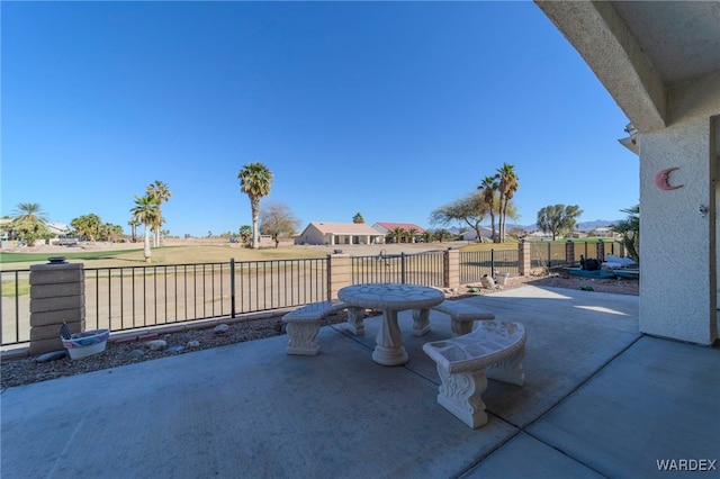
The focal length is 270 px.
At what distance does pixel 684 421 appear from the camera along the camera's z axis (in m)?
1.97

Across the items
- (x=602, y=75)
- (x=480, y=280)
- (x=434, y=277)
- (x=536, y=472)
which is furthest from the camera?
(x=434, y=277)

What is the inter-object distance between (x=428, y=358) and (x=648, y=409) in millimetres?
1769

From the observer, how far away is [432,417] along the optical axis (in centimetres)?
205

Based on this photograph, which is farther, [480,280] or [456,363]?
[480,280]

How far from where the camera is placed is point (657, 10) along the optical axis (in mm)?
2352

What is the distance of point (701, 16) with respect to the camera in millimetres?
2361

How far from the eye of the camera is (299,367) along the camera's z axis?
2914 mm

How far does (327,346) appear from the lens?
3484mm

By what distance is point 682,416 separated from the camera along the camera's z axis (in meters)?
2.02

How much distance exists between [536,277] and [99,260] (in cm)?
2768

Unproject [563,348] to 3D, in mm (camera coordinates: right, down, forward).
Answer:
(2450, 1310, 3291)

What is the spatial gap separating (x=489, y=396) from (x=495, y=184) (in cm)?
2762

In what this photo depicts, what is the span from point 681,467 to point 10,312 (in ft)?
40.4

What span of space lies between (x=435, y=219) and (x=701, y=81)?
35.9 metres

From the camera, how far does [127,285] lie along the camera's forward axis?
1209 centimetres

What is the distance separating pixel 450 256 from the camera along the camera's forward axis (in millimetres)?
7676

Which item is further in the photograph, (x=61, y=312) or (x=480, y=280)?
(x=480, y=280)

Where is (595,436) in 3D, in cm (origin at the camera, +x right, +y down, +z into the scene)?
(158, 132, 182)

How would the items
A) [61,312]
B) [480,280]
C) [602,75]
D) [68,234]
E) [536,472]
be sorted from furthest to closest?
[68,234], [480,280], [61,312], [602,75], [536,472]

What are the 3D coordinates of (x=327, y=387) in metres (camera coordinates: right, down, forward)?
(-0.29, 1.36, 2.50)

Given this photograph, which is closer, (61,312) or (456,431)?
(456,431)

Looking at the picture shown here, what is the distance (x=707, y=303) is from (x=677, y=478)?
3.01 metres
